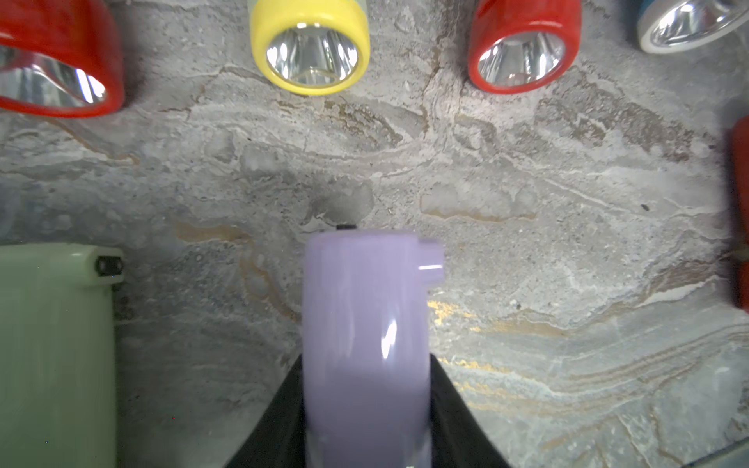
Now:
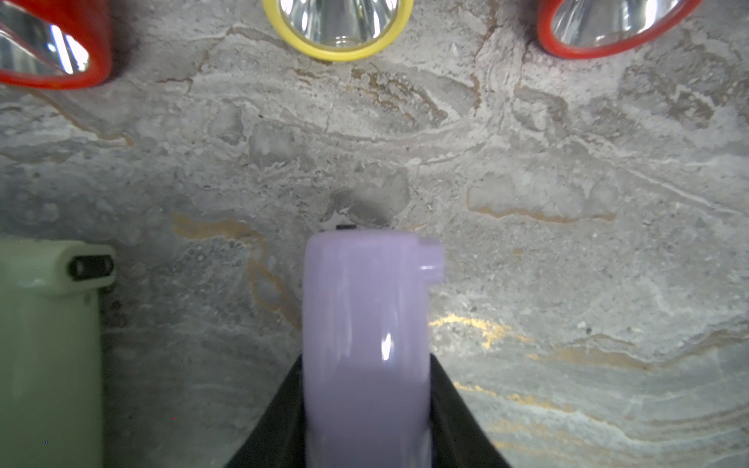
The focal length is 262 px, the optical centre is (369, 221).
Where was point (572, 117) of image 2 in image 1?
[500, 139]
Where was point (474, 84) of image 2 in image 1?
[423, 113]
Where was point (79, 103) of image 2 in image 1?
[91, 129]
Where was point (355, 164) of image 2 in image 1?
[329, 178]
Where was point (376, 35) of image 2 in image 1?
[343, 75]
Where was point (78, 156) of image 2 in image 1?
[90, 174]
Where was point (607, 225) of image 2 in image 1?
[530, 222]
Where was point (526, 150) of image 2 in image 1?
[465, 164]
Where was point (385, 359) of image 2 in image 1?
moved
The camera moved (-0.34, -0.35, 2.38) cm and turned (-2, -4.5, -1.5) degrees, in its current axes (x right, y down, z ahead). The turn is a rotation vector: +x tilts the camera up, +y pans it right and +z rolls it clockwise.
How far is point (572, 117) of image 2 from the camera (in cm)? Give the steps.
In image 1: (500, 139)
Lens distortion: small
With the camera's turn undone = (500, 139) rotated by (2, 4.5, 1.5) degrees = (531, 129)
Disparity in x = 531 - 572 = -41 px
Pixels from centre = 531 - 369 = 162 px
Depth = (focal length · move right - pixels from centre · move ahead) / disparity = (262 · (-0.34) - 162 · 2.38) / (-41) = (-89.08 - 385.56) / (-41) = -474.64 / (-41) = 11.6 cm
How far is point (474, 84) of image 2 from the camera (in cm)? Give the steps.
In image 1: (423, 113)
Lens distortion: small, but non-square pixels can throw off triangulation
Depth ≈ 10.9 cm
